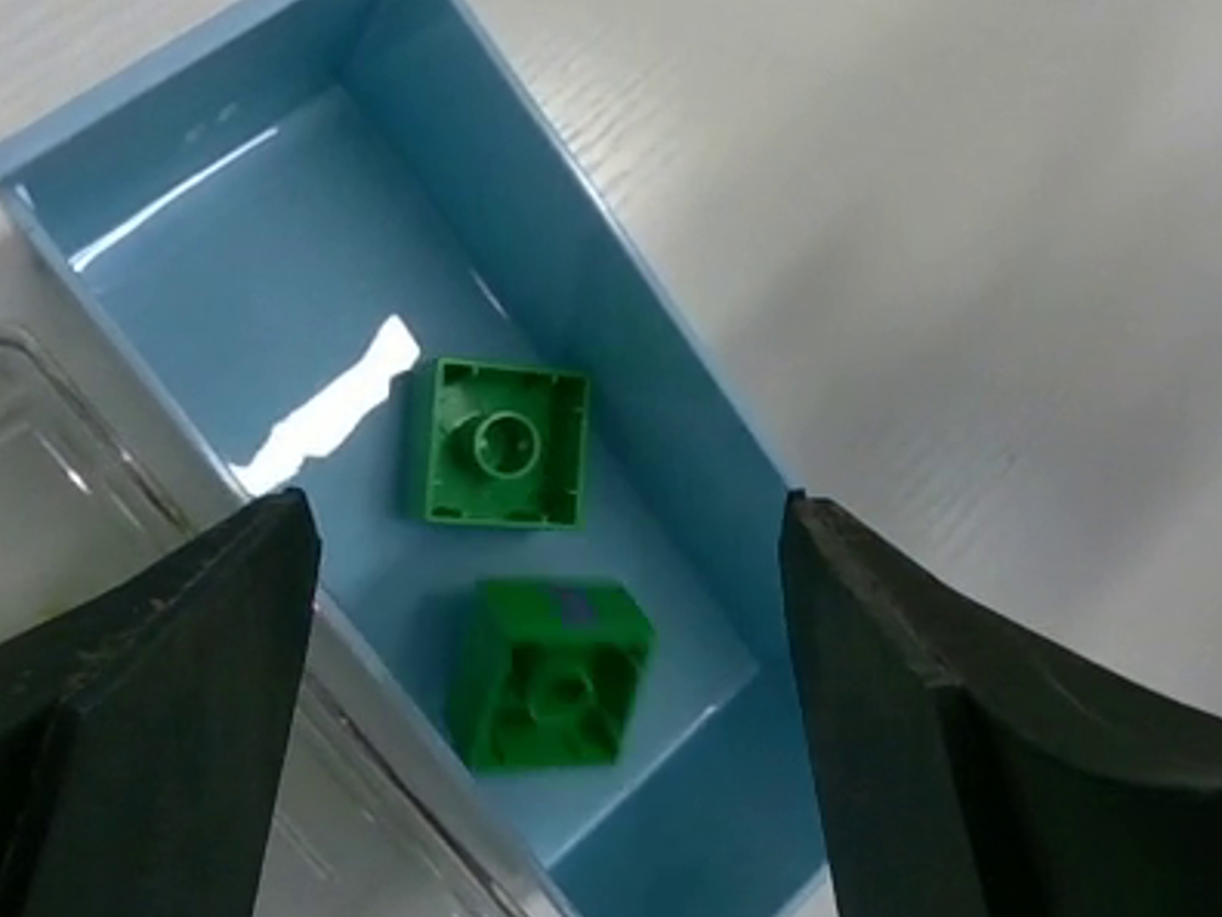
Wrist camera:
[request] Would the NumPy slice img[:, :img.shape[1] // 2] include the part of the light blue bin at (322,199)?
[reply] Yes
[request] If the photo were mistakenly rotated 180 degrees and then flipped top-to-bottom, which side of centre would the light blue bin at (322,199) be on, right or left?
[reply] Right
